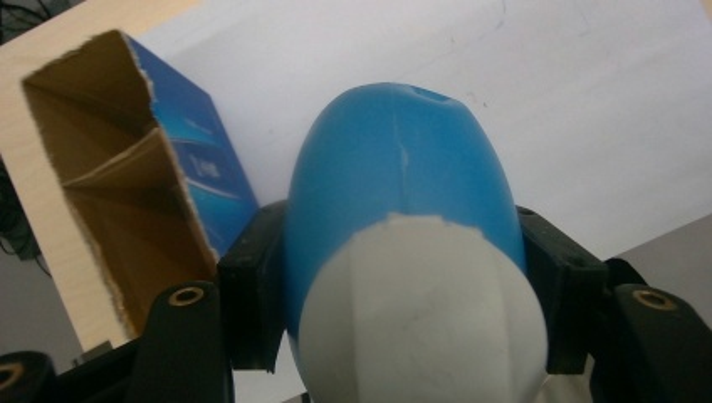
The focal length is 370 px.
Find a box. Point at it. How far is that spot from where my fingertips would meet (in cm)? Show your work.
Where the fingertips would meet: pixel (387, 226), depth ≈ 11.4 cm
Box: pixel (151, 178), depth ≈ 37.2 cm
Ahead = object depth - fingertip depth = 37.2 - 11.4 = 25.8 cm
Right of the fingertips ≈ -21.9 cm
Down from the fingertips ≈ -3.1 cm
Distance = sqrt(ahead^2 + right^2 + down^2) = sqrt(25.8^2 + (-21.9)^2 + (-3.1)^2) = 34.0 cm
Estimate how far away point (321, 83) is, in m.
0.460
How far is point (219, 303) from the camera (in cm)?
6.7
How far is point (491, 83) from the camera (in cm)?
47.7
